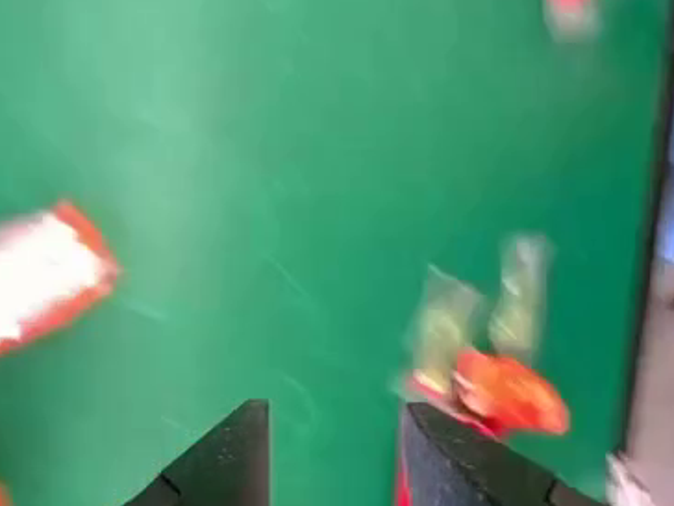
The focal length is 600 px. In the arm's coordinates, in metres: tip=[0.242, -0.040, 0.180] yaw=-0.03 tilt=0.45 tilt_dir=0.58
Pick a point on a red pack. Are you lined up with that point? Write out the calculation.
Red pack: pixel (10, 290)
Where the gripper would land: (162, 327)
Offset right in the image ~ -0.064 m
Offset up in the image ~ 0.020 m
Image right, in the arm's axes = (cos(yaw), sin(yaw)) = (cos(-0.03), sin(-0.03)) = (1.000, -0.030)
Image up, in the arm's axes = (-sin(yaw), cos(yaw)) = (0.030, 1.000)
Move = offset right * image right + offset up * image up = -0.064 * (1.000, -0.030) + 0.020 * (0.030, 1.000) = (-0.063, 0.022) m
Goal = tip + move = (0.242, -0.040) + (-0.063, 0.022) = (0.179, -0.018) m
Length of the move = sqrt((-0.063)**2 + 0.022**2) = 0.067 m
Lined up (within 0.02 m)? 0.067 >= 0.02, so no
